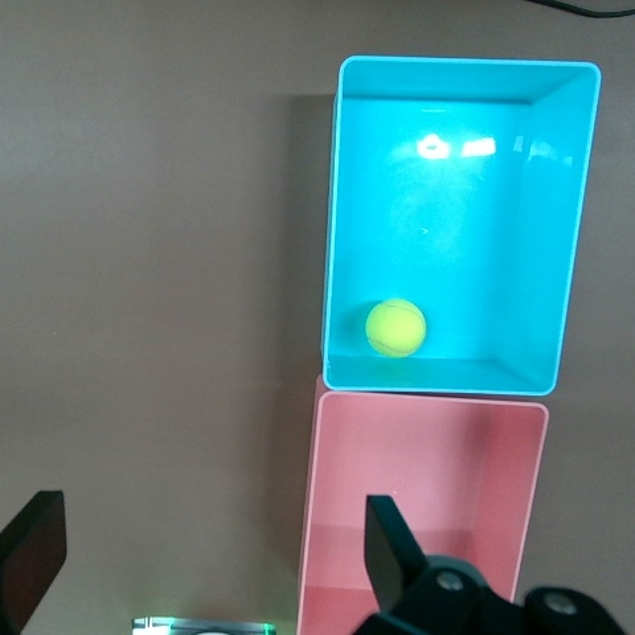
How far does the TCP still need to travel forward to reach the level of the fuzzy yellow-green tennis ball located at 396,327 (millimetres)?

391 mm

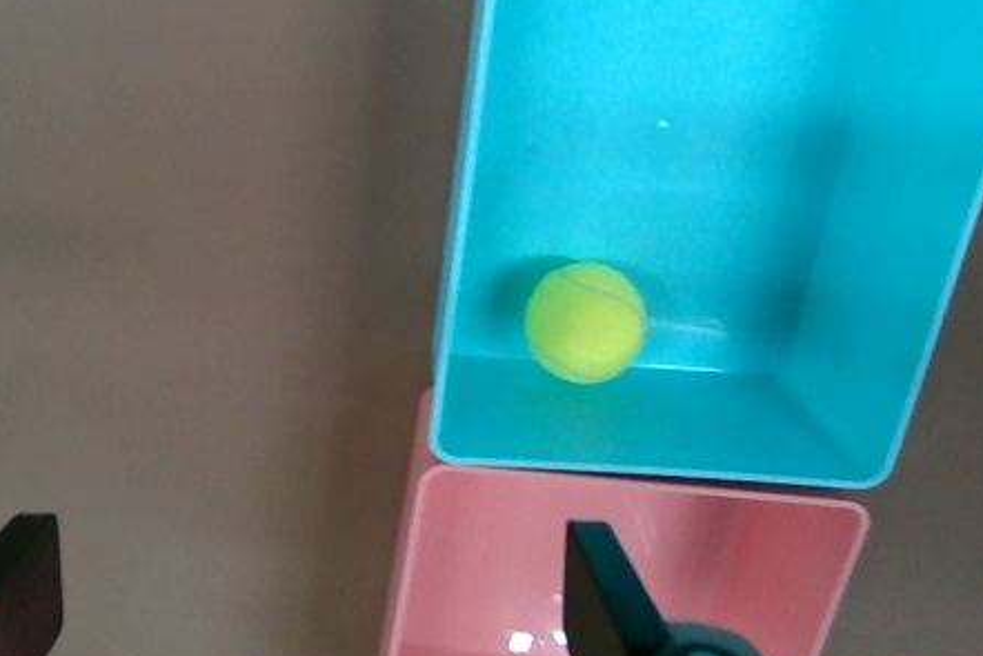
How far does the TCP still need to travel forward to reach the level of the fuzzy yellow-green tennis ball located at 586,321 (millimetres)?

290 mm

